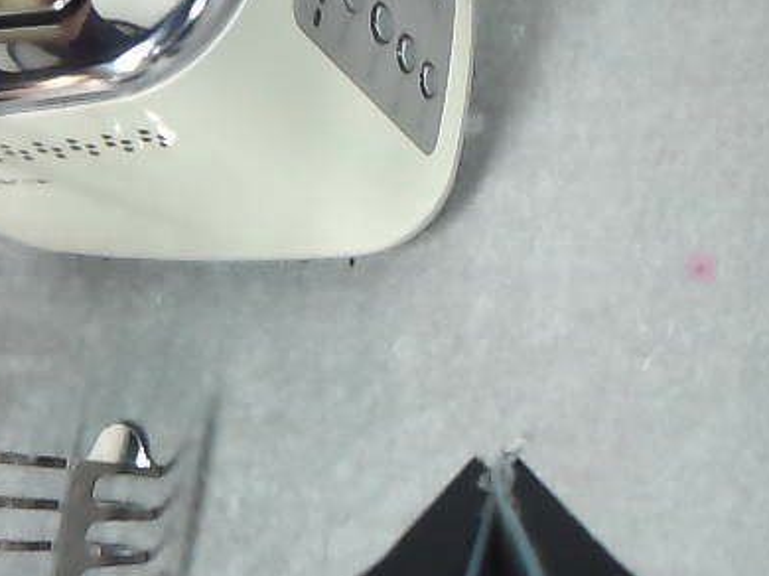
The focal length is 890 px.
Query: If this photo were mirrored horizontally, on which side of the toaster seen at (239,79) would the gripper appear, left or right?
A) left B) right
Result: A) left
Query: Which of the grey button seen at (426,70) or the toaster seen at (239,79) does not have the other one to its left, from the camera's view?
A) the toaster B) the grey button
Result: A) the toaster
